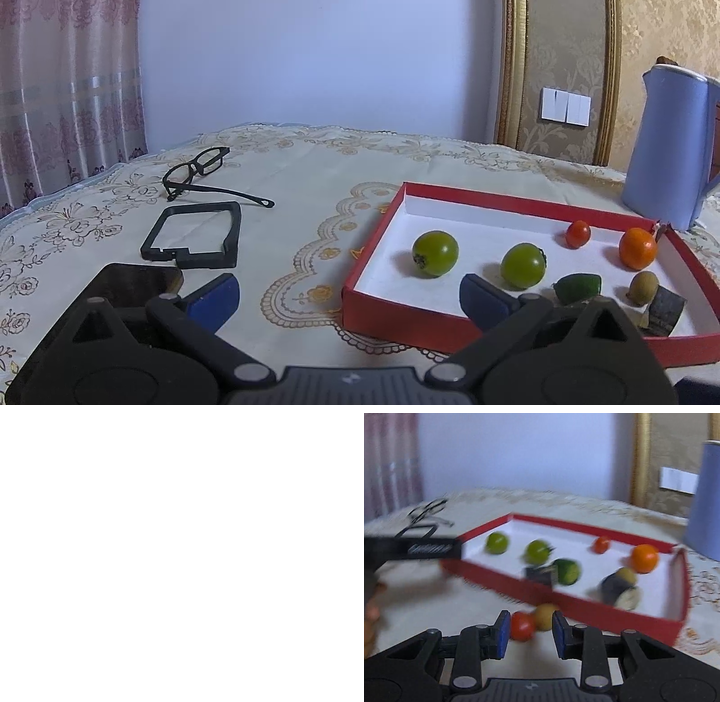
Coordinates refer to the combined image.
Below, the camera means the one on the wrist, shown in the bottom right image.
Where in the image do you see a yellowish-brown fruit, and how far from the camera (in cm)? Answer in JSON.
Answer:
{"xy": [545, 616], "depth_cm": 19.7}

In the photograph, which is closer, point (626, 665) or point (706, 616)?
point (626, 665)

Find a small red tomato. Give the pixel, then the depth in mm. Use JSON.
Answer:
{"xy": [522, 626], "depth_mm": 187}

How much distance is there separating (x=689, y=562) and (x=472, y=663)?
39.1 cm

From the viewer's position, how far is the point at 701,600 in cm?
23.8

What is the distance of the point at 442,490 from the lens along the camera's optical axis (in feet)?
4.052

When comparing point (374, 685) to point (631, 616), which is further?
point (631, 616)

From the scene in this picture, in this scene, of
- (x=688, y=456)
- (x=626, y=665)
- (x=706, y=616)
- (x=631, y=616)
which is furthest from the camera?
(x=688, y=456)

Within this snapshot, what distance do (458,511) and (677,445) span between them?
2.870ft

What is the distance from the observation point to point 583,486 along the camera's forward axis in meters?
1.014

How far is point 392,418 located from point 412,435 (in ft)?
0.619

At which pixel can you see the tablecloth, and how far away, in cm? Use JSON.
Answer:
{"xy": [420, 603], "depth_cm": 23.2}

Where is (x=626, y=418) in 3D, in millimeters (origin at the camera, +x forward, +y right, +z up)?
(812, 383, 622)

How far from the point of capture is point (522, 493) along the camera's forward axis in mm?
775

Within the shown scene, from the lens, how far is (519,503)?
64.5cm

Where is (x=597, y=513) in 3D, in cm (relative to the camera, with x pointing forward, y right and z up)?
(55.7, 14.3, 11.2)

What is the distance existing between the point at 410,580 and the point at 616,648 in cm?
28.5

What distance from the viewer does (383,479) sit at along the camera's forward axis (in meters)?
1.004

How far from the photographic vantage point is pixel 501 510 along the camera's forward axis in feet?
1.902

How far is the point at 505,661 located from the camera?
0.170 meters
